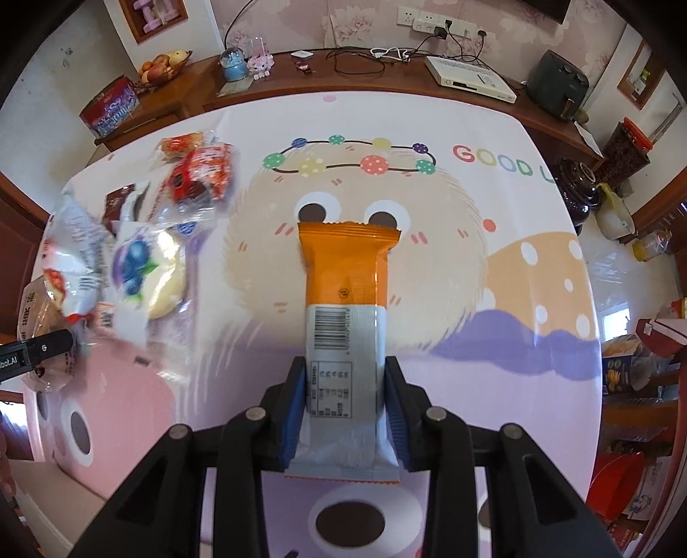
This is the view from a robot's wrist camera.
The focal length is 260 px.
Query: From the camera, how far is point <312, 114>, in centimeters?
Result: 19.2 cm, roughly.
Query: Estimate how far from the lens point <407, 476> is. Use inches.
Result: Roughly 4.6 in from the viewpoint.
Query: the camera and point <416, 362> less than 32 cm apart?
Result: yes
